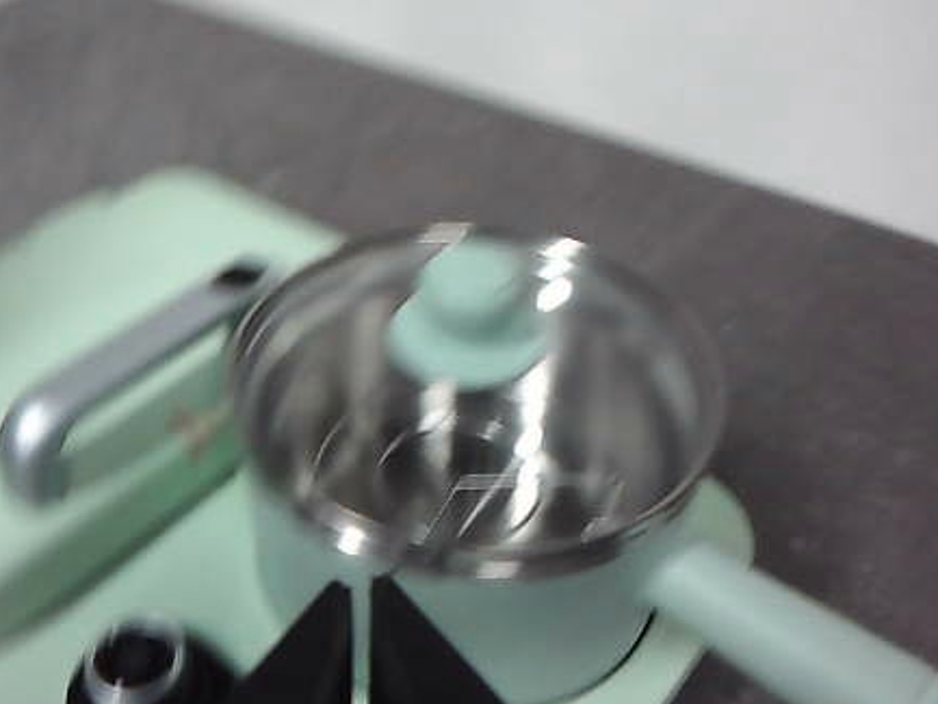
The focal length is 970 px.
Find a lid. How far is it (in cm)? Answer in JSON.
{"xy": [432, 440], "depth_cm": 38.1}
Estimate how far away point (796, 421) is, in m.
0.506
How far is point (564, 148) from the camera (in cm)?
71.6
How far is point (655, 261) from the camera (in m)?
0.610
